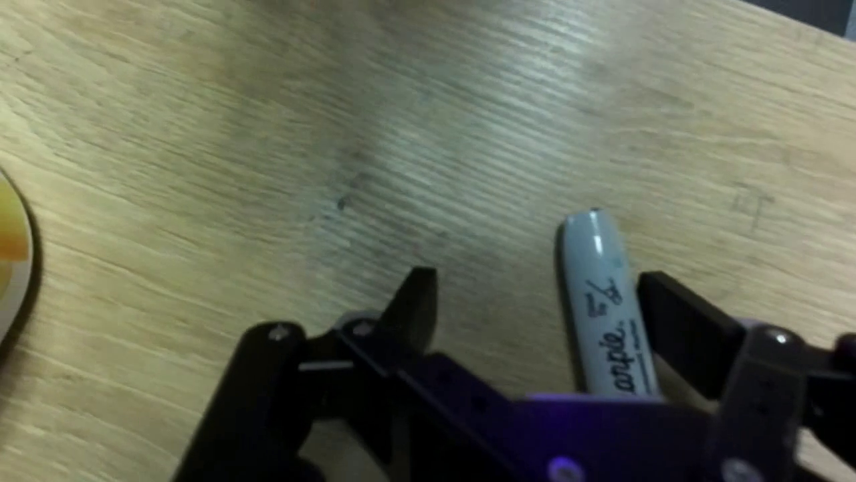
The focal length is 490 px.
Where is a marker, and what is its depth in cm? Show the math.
Location: (613, 347)
Endpoints: (571, 315), (637, 299)
Apparent size = √((637 - 571)² + (315 - 299)²) = 68 px
Real size ≈ 2.0 cm
Depth = focal length · real size / apparent size = 490 · 2.0 / 68 = 14.4 cm
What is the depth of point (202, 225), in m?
0.165
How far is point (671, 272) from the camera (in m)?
0.163
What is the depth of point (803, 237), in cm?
16.6
